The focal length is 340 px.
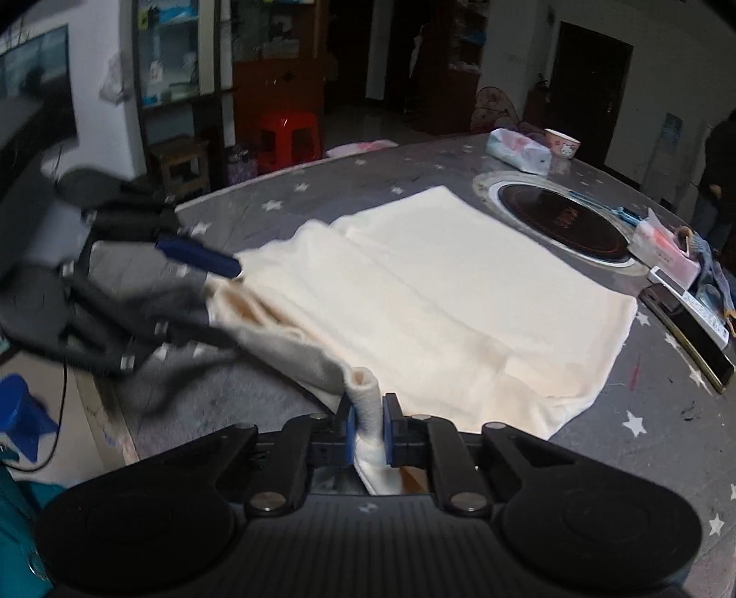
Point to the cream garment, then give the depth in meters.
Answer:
(460,295), 0.267 meters

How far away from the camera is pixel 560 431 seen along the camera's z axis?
7.29 inches

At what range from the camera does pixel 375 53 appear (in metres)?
3.73

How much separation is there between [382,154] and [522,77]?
3.95m

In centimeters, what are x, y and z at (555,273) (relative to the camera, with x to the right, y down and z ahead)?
(19.0, -4.6, 30.5)

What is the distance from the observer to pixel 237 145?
5.201ft

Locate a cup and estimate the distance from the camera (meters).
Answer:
[562,143], 0.751 meters

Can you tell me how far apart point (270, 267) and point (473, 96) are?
14.197 ft

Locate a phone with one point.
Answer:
(690, 341)

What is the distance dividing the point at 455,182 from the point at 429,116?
3.53 meters

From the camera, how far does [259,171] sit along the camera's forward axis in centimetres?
175.9

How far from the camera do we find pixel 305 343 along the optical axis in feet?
0.53

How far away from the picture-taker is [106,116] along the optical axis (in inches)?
41.55

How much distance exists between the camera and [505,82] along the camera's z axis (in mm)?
3116

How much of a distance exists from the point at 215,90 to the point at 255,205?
1325mm

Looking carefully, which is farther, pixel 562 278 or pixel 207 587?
pixel 562 278

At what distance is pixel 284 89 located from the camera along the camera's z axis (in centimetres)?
175.0

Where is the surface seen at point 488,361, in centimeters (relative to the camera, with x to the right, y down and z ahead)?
(7.4, 2.6, 19.8)

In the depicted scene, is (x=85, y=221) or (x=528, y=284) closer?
(x=85, y=221)

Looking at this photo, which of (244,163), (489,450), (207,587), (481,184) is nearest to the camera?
(207,587)
